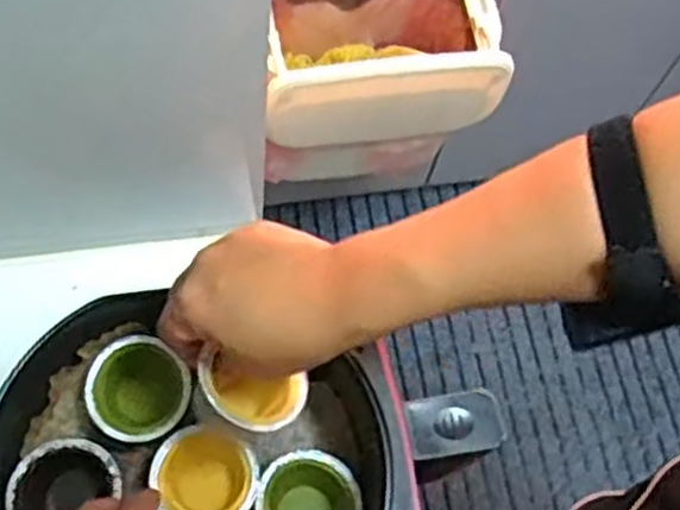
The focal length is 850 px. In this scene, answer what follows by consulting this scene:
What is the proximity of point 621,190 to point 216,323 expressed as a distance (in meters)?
0.199

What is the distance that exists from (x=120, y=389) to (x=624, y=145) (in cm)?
35.1

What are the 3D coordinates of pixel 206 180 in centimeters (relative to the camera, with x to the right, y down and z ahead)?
(-10.0, -5.6, 63.2)

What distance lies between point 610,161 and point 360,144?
0.636 metres

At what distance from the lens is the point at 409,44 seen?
1.033 m

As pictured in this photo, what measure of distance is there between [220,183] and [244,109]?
0.066 metres

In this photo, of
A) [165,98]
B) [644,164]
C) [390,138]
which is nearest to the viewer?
[644,164]

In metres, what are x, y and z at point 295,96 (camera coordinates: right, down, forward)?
(-0.044, -0.156, 0.831)

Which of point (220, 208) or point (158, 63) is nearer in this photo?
point (158, 63)

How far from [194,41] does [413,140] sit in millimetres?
491

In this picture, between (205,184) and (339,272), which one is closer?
(339,272)

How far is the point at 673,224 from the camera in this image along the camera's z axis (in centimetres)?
34.9

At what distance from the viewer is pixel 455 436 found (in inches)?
19.18

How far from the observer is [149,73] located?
57.0 centimetres

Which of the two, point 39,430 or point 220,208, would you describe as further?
point 220,208

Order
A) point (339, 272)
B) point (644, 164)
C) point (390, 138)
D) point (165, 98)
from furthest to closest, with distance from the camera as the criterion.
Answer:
point (390, 138) > point (165, 98) > point (339, 272) > point (644, 164)

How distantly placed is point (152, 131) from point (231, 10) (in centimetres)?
12.0

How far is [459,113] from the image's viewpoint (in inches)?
37.13

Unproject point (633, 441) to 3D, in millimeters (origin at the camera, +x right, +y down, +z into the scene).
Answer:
(477, 302, 1420)

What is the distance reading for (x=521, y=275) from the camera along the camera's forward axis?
0.378 m

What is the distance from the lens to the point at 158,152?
61.8 centimetres

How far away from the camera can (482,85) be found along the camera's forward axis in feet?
2.883

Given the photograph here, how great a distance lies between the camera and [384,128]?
0.951m
